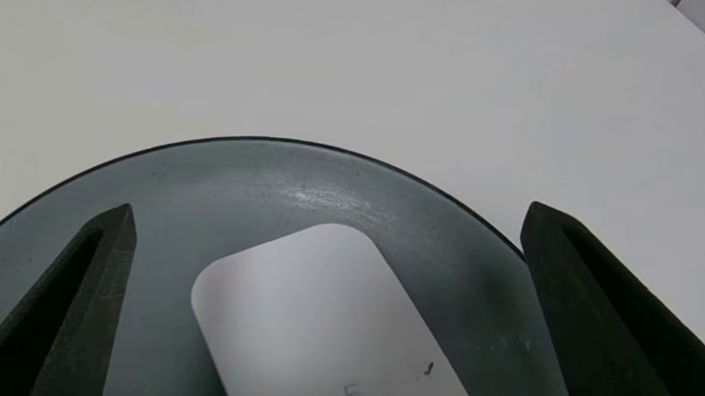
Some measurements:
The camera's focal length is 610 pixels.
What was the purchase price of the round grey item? The photo cannot show its price.
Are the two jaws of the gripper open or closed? Open
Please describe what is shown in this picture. A white object with rounded corners rests on a round grey plate-like surface with a dark rim, on a pale surface, between two dark gripper jaws.
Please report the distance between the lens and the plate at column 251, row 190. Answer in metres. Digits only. 0.228
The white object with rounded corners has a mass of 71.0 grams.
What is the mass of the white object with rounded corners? 71.0 grams
